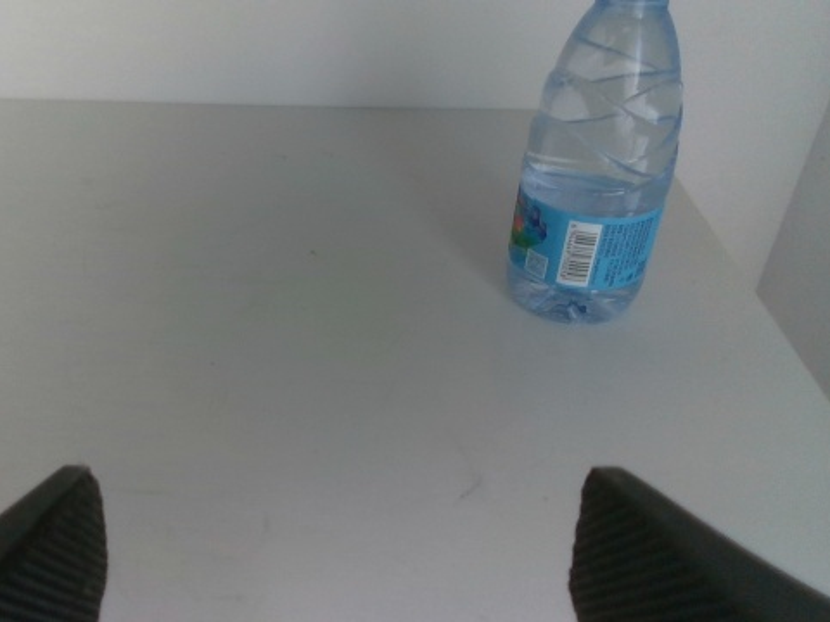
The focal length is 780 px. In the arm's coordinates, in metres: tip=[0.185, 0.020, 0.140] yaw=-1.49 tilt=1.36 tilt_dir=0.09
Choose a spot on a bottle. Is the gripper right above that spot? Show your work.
Bottle: at (604, 130)
Spot straight below the gripper: below the image
Error right in the image ≈ 0.116 m
Error up in the image ≈ 0.234 m
Image right, in the arm's axes = (cos(yaw), sin(yaw)) = (cos(-1.49), sin(-1.49)) = (0.081, -0.997)
Image up, in the arm's axes = (-sin(yaw), cos(yaw)) = (0.997, 0.081)
Move = error right × image right + error up × image up = 0.116 × (0.081, -0.997) + 0.234 × (0.997, 0.081) = (0.243, -0.097) m
Goal = tip + move = (0.185, 0.020) + (0.243, -0.097) = (0.428, -0.077) m
Length of the move = √(0.243² + (-0.097)²) = 0.262 m
Lined up (within 0.02 m)? 0.262 ≥ 0.02, so no
